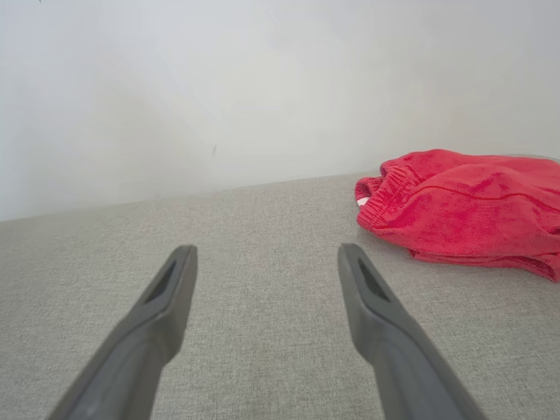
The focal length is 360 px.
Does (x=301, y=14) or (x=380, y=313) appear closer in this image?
(x=380, y=313)

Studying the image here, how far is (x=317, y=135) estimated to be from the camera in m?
0.546

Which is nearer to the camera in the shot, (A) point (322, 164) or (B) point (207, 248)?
(B) point (207, 248)

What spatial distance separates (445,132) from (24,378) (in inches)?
22.40

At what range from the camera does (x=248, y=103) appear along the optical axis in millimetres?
521

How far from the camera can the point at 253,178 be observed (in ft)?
1.914

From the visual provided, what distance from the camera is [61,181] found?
1.892ft

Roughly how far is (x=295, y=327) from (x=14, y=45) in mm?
538

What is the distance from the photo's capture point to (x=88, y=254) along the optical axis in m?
0.321

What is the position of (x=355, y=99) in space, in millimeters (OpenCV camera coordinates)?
(108, -159, 519)

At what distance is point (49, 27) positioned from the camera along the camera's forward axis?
0.464 meters

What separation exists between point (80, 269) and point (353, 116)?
0.407 metres

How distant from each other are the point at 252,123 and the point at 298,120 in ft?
0.227

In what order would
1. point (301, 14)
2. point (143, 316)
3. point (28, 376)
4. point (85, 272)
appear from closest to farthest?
point (143, 316), point (28, 376), point (85, 272), point (301, 14)

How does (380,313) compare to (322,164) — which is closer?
(380,313)

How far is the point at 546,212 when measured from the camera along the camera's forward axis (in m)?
0.216

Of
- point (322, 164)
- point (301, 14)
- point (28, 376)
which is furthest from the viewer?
point (322, 164)

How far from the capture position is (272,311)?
23.2 centimetres

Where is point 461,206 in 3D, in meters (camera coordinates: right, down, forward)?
(0.120, -0.003, 0.237)

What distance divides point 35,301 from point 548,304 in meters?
0.360

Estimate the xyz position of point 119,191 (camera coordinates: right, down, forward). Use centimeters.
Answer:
(-26.6, -3.0, 58.9)

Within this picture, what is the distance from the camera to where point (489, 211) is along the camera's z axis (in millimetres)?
230

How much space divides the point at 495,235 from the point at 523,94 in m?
0.399
